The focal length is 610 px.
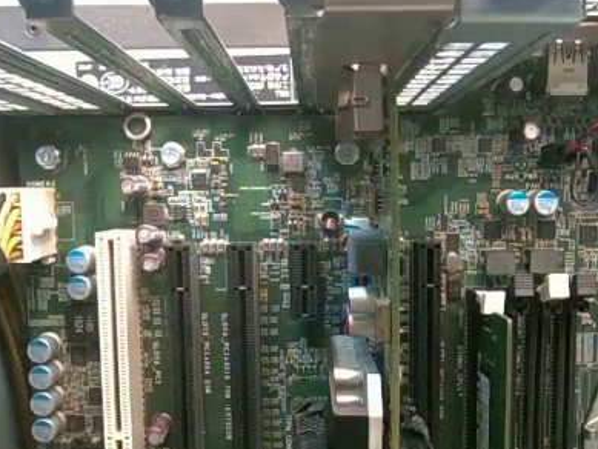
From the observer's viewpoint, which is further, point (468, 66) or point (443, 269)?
point (443, 269)

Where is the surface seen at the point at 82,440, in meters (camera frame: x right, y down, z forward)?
(-0.075, 0.075, 0.210)

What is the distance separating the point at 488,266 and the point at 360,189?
50mm

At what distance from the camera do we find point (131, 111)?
20.3cm

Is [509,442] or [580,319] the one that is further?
[580,319]

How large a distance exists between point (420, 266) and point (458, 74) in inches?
3.09

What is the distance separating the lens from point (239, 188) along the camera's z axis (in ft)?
0.68

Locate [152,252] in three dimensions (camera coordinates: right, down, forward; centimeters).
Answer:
(-4.7, 0.9, 20.0)

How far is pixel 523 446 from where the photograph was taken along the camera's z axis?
20.6 centimetres

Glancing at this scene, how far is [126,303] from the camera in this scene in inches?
7.85

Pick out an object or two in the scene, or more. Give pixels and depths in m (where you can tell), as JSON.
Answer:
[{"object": "gpu", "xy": [358, 400]}, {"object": "motherboard", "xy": [223, 177], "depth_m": 0.206}]

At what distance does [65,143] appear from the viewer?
20.6 centimetres

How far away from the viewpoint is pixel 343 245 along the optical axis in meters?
0.21

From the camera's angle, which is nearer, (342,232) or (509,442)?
(509,442)

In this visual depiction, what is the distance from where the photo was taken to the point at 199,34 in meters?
0.11

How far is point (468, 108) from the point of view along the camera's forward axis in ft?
0.66

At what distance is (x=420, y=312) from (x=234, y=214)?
0.07 m

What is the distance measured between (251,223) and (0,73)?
0.09m
